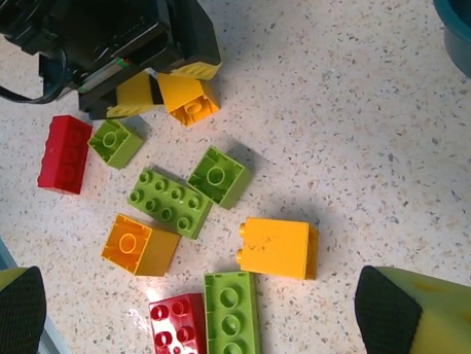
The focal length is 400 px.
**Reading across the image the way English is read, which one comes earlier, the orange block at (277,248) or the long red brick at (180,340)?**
the long red brick

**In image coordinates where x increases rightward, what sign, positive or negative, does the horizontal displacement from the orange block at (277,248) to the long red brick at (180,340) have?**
negative

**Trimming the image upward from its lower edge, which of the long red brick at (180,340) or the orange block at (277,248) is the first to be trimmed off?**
the long red brick

